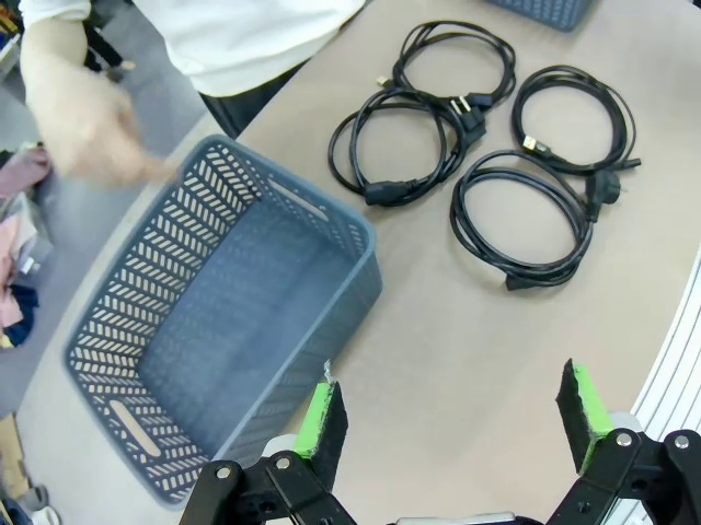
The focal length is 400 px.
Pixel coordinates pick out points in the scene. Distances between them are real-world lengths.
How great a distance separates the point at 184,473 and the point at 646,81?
0.779 m

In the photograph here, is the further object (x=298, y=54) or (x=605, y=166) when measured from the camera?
(x=298, y=54)

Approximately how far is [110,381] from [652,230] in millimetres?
655

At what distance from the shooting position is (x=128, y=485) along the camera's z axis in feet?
4.184

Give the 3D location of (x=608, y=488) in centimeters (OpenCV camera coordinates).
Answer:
(5.5, 4.7, 6.2)

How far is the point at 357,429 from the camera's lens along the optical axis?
1.254 ft

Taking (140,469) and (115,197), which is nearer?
(140,469)

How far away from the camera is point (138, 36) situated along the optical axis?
2339mm

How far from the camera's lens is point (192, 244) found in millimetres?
437

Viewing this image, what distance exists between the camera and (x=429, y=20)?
533 millimetres

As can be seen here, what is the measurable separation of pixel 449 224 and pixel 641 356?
0.859 feet

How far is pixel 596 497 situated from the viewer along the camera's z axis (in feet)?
0.200

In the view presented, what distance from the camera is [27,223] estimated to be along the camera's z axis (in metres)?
1.678

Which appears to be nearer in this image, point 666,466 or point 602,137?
point 666,466

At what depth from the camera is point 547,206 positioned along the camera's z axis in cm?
40.8

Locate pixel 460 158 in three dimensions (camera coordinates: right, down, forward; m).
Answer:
(0.125, -0.127, 0.431)

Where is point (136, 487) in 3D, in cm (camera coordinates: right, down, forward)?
(-86.7, 88.2, 126.4)

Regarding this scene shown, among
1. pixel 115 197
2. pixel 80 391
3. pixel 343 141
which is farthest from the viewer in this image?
pixel 115 197

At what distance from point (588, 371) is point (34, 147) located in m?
3.133

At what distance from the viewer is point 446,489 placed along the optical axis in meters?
0.344

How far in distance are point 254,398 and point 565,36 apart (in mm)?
667

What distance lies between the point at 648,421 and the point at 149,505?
162.8 cm

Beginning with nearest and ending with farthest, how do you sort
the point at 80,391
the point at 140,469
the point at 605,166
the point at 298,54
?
1. the point at 140,469
2. the point at 80,391
3. the point at 605,166
4. the point at 298,54
